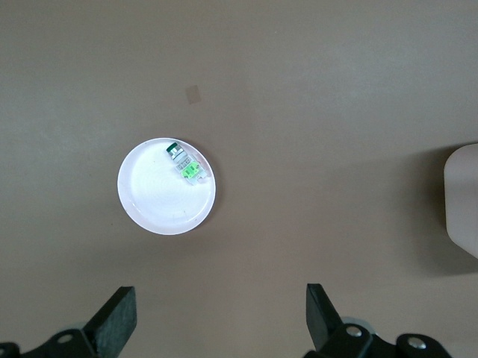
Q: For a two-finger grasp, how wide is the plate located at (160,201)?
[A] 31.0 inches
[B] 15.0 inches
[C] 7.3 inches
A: [C] 7.3 inches
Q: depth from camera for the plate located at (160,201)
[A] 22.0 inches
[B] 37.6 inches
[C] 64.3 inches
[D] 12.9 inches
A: [A] 22.0 inches
